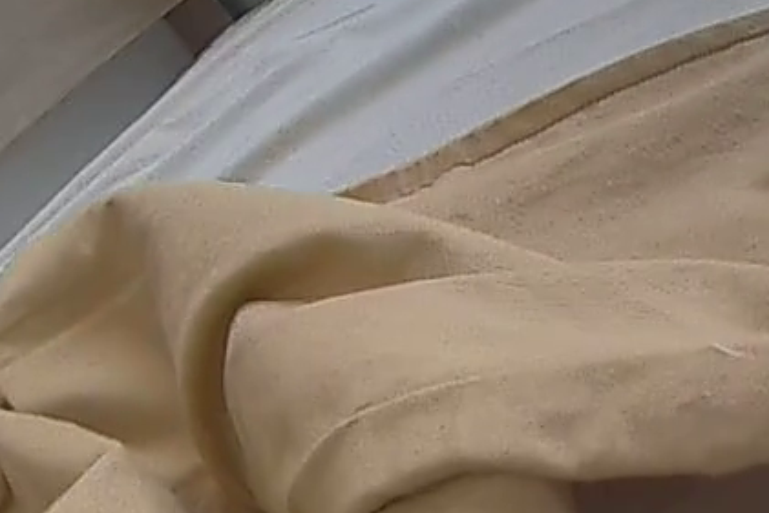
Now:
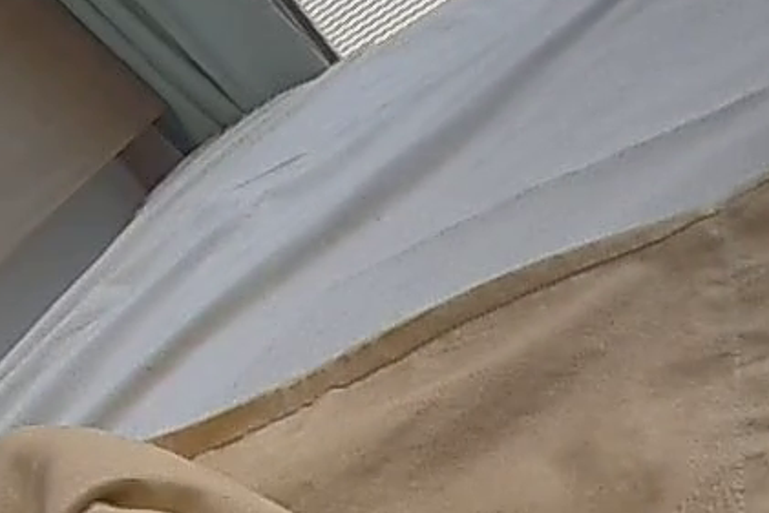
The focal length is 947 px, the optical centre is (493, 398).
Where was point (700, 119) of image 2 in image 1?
out of view
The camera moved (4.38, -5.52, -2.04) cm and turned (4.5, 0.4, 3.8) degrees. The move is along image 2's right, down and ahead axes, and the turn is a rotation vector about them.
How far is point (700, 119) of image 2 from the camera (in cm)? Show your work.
Same point in image 1: out of view, so can't triangulate
Estimated depth ≈ 35.8 cm
